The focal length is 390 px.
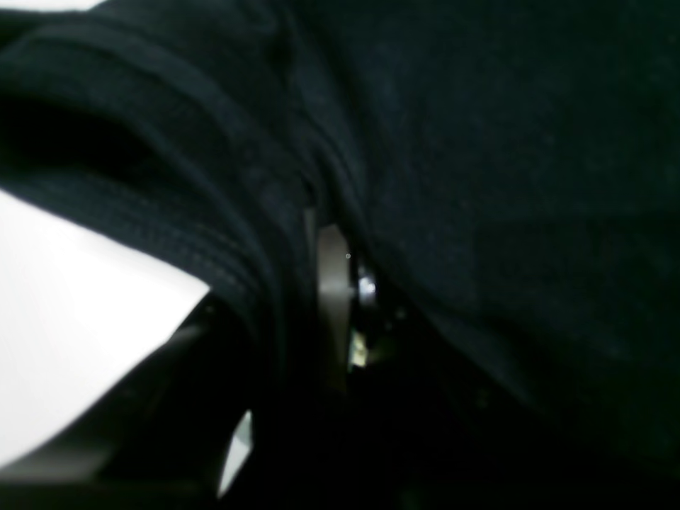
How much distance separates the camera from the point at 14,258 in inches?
5.11

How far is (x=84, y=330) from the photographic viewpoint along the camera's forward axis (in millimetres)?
128

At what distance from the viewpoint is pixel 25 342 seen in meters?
0.14

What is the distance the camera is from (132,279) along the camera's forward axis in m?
0.12

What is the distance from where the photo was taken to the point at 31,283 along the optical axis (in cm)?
13.0

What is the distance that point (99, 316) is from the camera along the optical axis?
126 millimetres

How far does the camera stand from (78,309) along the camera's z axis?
12.8 cm

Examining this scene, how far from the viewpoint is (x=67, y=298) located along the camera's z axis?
0.13 metres

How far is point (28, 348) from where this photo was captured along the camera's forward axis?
5.33 inches
